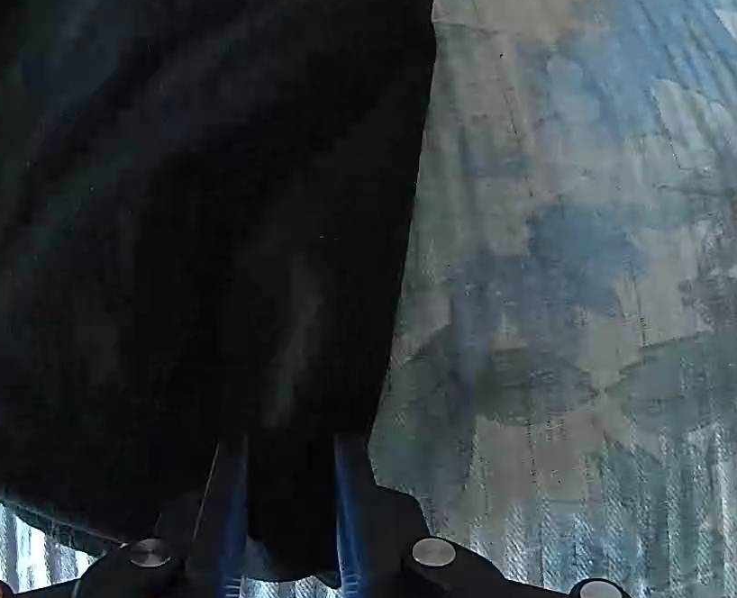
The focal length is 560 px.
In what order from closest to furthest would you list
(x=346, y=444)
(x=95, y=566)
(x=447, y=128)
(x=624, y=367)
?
(x=95, y=566), (x=346, y=444), (x=624, y=367), (x=447, y=128)

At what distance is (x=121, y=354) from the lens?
11.3 cm

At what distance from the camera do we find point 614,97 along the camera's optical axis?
0.514 feet

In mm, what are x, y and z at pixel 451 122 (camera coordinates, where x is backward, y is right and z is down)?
(-159, 26, -52)

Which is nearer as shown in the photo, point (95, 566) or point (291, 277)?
point (95, 566)

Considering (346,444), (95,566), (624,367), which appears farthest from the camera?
(624,367)

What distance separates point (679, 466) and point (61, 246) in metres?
0.162

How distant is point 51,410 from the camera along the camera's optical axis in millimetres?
109

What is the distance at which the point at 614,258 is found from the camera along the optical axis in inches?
5.54

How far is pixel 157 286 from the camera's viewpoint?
118mm

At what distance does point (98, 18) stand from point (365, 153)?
89mm

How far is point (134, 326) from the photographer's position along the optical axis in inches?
4.54

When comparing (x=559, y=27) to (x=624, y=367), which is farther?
(x=559, y=27)

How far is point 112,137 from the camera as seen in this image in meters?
0.125

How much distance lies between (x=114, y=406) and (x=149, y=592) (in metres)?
0.058

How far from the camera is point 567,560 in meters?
0.118

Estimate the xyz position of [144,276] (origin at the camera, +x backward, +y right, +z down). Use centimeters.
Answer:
(-11.7, -5.0, -0.5)

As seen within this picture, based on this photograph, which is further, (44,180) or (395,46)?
(395,46)

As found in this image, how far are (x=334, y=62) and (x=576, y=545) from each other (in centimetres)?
13.6

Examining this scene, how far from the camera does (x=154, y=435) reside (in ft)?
0.377

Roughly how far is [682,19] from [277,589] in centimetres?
23.0

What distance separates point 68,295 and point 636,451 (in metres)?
0.142

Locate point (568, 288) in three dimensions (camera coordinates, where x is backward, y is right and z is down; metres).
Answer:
(-0.140, 0.053, -0.003)
